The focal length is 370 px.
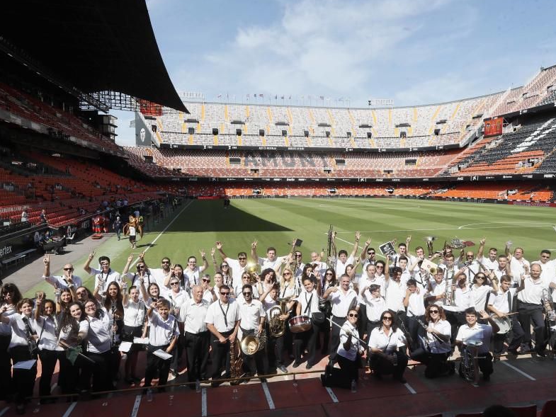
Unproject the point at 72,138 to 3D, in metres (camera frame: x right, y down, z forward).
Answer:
(-17.48, -5.96, 31.13)

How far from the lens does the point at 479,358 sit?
587 centimetres

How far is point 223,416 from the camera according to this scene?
5033mm

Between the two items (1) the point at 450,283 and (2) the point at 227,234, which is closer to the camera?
(1) the point at 450,283

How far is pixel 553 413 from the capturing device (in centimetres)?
420

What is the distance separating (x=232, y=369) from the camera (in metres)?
5.93

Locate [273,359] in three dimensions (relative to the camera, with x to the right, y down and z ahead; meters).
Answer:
(-0.09, 2.56, 6.18)

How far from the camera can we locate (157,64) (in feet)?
82.3

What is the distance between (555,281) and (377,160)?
7222 centimetres

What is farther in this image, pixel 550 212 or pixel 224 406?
pixel 550 212

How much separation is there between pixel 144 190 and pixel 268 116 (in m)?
38.2

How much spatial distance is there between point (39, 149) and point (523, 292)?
36.8 meters

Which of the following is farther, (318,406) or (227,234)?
(227,234)

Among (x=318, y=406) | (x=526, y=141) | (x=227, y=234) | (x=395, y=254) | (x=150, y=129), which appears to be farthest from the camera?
(x=150, y=129)

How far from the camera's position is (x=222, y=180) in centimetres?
6892

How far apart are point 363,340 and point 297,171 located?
66802mm

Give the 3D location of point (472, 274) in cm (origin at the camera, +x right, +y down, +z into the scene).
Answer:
(444, 151, 846)

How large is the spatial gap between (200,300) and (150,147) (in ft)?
233

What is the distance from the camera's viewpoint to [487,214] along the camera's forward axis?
33729 mm

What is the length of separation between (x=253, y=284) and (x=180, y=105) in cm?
3392

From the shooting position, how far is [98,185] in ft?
114

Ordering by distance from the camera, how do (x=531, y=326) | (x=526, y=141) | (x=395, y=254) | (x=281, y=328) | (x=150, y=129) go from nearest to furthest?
(x=281, y=328)
(x=531, y=326)
(x=395, y=254)
(x=526, y=141)
(x=150, y=129)

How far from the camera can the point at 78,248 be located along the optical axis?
17.9m
